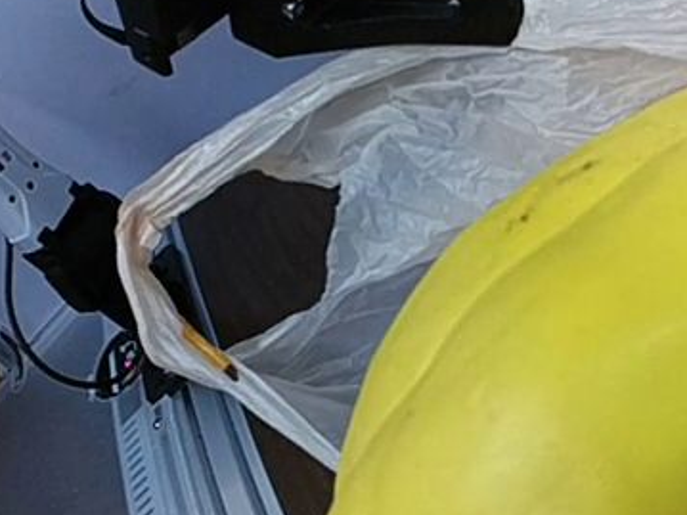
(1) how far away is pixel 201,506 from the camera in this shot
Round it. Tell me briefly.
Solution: Pixel 201,506 lies at roughly 41 centimeters from the camera.
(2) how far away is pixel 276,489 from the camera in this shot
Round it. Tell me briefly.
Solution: Pixel 276,489 lies at roughly 39 centimeters from the camera.
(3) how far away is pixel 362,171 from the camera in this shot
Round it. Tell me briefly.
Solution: Pixel 362,171 lies at roughly 17 centimeters from the camera.
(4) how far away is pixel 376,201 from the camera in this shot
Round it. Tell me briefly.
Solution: Pixel 376,201 lies at roughly 17 centimeters from the camera.
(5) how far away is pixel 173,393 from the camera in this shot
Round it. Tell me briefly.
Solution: Pixel 173,393 lies at roughly 51 centimeters from the camera.
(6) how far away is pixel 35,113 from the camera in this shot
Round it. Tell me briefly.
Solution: Pixel 35,113 lies at roughly 66 centimeters from the camera.
